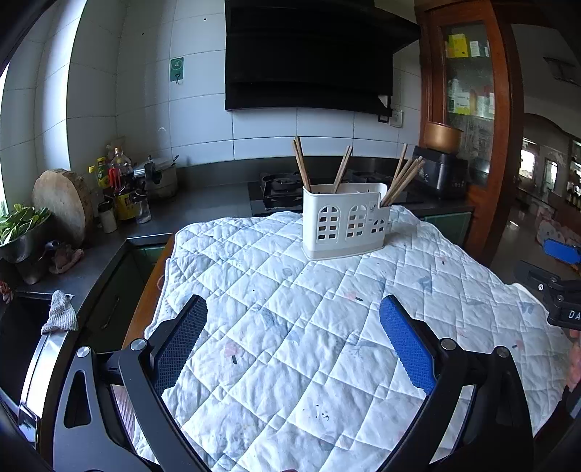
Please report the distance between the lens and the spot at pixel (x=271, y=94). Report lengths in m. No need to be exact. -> I'd say 0.91 meters.
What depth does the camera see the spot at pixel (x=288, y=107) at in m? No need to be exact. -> Its depth is about 0.96 meters.
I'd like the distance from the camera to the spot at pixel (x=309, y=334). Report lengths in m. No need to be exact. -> I'd say 0.29 meters.
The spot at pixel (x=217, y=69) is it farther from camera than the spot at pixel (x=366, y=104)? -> no
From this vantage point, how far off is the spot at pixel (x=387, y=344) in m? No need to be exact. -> Approximately 0.27 meters.
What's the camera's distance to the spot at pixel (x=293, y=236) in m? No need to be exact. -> The camera is 0.55 meters from the spot at pixel (x=293, y=236).
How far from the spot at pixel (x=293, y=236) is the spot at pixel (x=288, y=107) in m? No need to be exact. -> 0.74 meters
